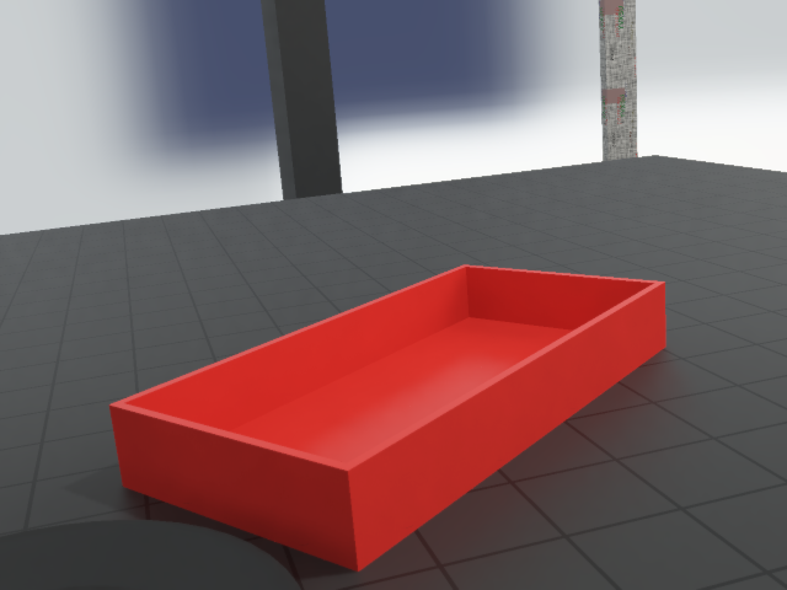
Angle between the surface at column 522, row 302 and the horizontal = 90 deg
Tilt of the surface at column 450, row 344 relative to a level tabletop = 0 deg
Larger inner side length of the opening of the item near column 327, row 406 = 10 inches
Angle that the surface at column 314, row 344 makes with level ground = 90 deg
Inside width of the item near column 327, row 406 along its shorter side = 5 inches
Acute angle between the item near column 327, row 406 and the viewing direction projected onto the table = 39 deg
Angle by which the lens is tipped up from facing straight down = 76 deg
